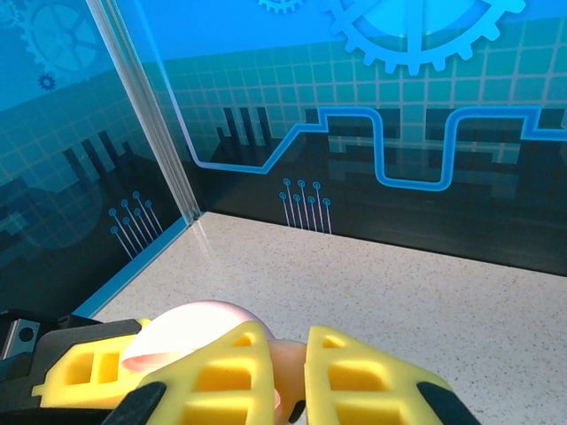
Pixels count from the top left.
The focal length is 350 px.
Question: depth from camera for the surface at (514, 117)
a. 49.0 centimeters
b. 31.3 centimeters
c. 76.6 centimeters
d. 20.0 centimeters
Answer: a

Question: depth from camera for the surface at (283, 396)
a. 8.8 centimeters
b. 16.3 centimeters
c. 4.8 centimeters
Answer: a

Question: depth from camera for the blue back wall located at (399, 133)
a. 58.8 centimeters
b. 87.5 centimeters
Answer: a

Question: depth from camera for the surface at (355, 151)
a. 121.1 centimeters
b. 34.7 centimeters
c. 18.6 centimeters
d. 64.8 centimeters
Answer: d

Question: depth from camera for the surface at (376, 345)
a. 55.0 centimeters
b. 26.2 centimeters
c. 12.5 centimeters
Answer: a

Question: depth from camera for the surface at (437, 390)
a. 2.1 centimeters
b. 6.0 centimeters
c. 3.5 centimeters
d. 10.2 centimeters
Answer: b

